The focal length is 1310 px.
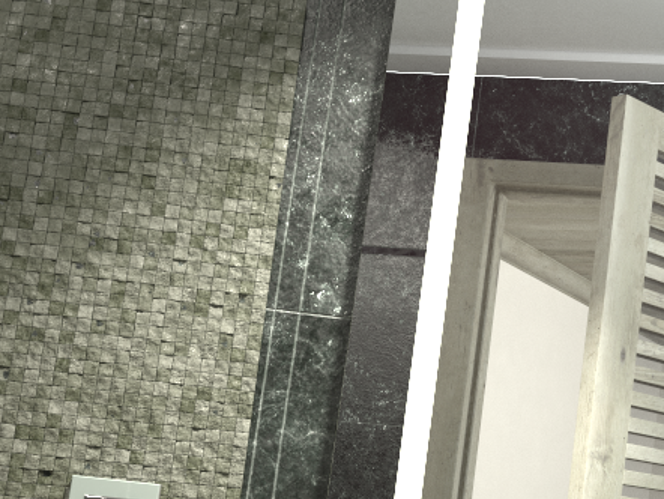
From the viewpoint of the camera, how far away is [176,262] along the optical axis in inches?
81.3

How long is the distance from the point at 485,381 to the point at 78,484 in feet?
1.96

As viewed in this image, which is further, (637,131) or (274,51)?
(274,51)

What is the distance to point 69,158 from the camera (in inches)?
83.0

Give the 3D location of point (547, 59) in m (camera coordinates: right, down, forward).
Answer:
(0.33, -0.29, 2.02)

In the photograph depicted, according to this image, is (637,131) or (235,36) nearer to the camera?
(637,131)

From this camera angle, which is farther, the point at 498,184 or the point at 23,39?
the point at 23,39

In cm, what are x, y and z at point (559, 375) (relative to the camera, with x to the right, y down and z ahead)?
(33, 18, 192)

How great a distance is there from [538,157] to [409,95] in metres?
0.22

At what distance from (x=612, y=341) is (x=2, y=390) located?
886 millimetres

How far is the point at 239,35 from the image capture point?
2.12 metres

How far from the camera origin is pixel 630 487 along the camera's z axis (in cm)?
188

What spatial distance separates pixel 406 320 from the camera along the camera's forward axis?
1.96 metres

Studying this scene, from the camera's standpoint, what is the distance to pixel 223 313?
2037 millimetres

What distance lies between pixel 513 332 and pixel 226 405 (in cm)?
43

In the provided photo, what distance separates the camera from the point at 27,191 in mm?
2104

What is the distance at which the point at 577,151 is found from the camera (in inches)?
78.3

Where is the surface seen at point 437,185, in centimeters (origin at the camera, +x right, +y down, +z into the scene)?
(16, -10, 200)

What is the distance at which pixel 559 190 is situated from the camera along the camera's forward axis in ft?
6.49

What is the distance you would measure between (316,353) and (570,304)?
1.27ft

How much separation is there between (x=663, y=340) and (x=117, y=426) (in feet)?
2.65
